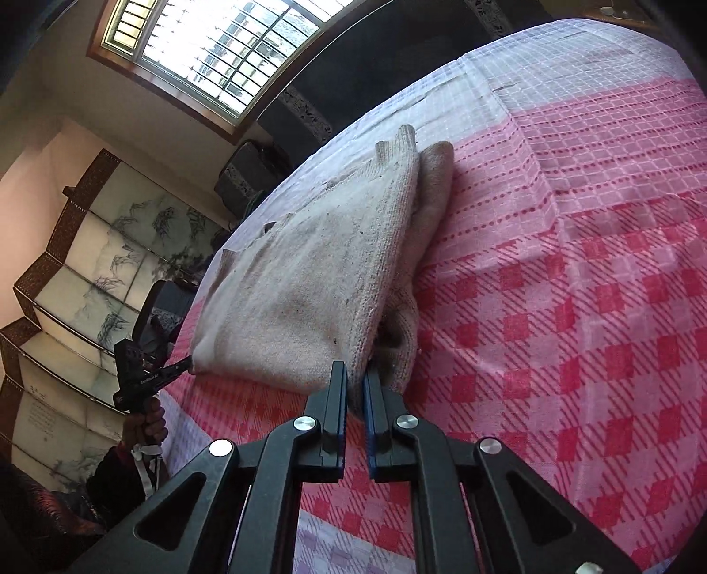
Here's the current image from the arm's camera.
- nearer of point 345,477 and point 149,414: Point 345,477
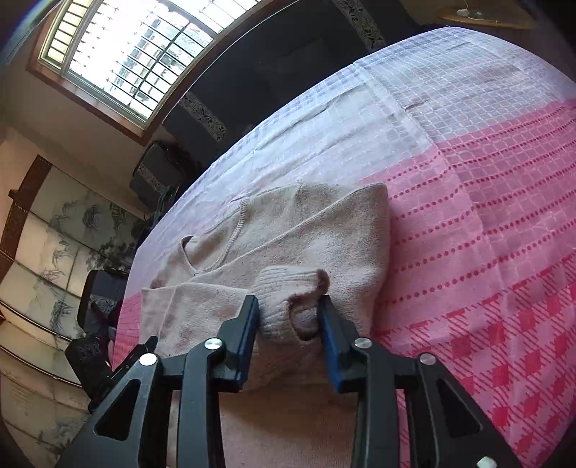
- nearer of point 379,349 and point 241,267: Point 379,349
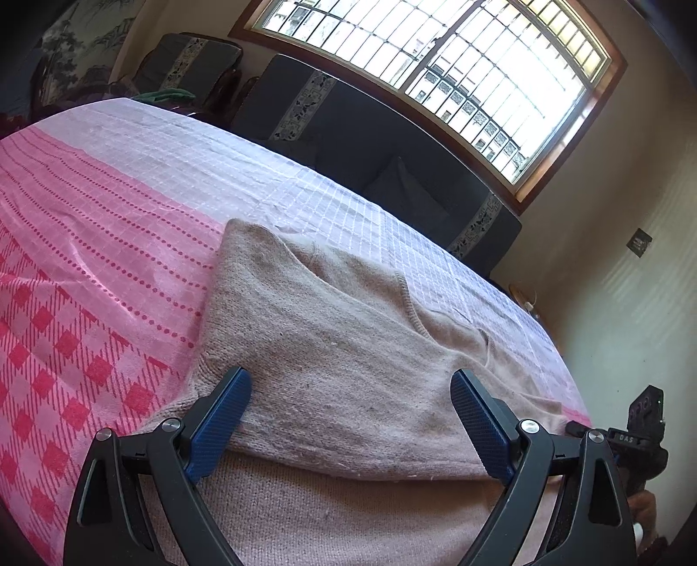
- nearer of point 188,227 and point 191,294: Point 191,294
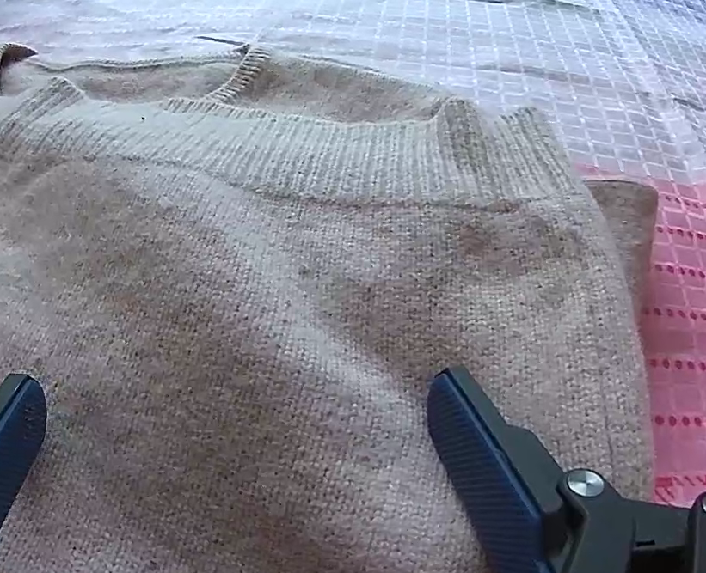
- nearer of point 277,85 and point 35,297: Point 35,297
